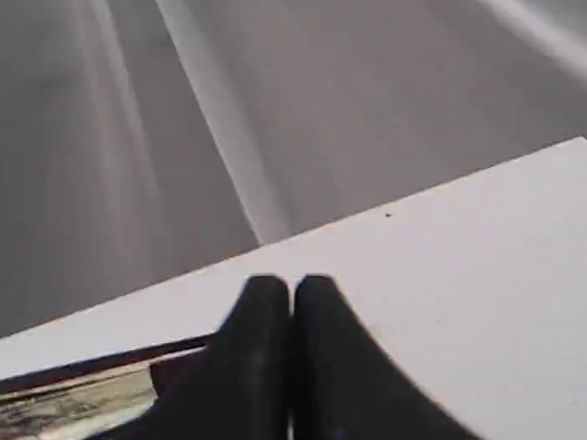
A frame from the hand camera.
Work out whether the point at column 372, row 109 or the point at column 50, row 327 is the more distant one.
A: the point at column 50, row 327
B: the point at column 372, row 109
B
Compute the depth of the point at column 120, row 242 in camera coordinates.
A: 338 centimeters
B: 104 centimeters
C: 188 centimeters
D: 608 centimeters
B
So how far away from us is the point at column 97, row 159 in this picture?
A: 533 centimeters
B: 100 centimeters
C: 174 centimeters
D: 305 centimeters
B
